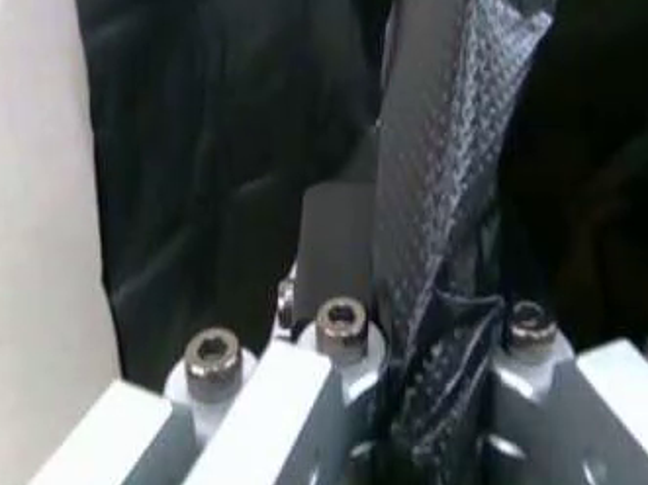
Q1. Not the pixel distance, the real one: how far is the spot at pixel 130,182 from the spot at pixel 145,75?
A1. 4.2 centimetres

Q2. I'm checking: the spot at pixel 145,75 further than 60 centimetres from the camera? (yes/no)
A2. No

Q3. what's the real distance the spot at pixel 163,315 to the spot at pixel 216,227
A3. 5.5 centimetres

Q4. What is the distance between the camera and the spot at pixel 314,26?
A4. 38.5 centimetres

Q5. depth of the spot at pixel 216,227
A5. 39.0 centimetres

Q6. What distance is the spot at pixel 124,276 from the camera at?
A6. 33.3 centimetres

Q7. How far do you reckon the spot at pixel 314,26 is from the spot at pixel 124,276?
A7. 15.9 centimetres

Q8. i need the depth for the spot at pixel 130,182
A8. 32.5 centimetres

